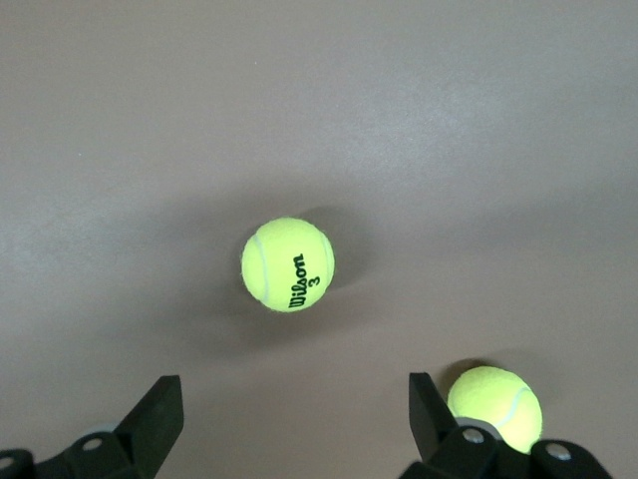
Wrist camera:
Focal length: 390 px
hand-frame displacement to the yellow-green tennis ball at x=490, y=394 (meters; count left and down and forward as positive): (-0.139, 0.069, 0.114)
